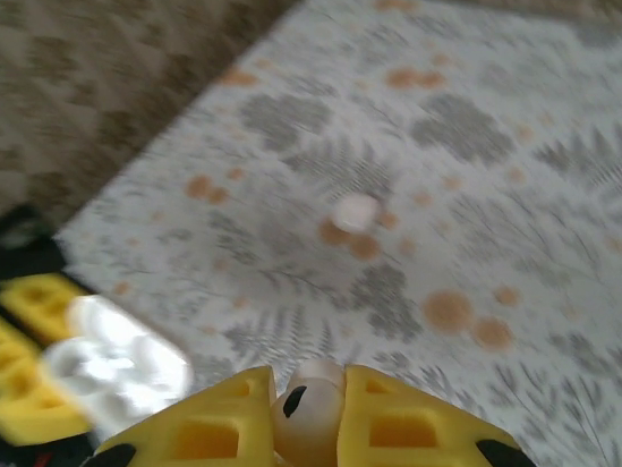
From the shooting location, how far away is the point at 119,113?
2.277 ft

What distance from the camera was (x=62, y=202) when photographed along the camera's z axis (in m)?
0.69

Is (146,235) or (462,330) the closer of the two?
(462,330)

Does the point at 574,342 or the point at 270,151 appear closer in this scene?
the point at 574,342

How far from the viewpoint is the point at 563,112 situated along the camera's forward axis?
0.47 m

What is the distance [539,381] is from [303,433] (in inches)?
13.54

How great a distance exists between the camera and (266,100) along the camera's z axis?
2.113 feet

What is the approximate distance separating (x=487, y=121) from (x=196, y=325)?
39.5cm

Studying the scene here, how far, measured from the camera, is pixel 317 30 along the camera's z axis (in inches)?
27.48

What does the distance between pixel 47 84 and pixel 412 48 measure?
1.684ft

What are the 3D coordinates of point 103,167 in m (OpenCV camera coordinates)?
(-0.342, -0.109, 0.716)

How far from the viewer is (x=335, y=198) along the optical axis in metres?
0.51

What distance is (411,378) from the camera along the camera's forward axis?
384 millimetres

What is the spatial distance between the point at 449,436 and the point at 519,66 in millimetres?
564

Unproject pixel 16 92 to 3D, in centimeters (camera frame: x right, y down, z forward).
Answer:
(-40.0, -19.1, 57.9)

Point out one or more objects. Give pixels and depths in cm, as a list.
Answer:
- small stubby white plastic earbud (312, 410): 7.5 cm

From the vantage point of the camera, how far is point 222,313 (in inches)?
18.76

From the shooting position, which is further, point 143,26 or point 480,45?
point 143,26
